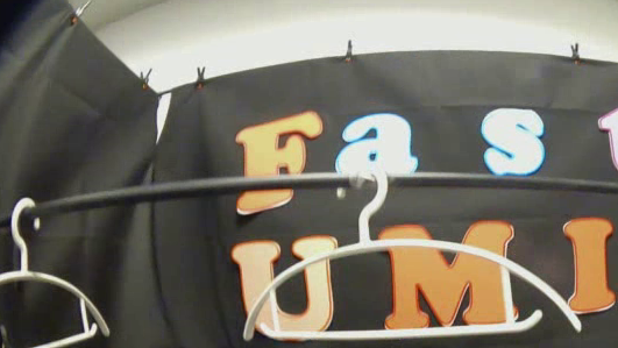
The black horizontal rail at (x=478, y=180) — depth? 49.0 centimetres
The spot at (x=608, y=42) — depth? 147.5 centimetres
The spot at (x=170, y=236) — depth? 114.3 centimetres
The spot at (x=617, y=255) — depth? 79.6 centimetres
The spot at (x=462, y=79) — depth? 111.8 centimetres
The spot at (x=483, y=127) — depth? 103.6 centimetres
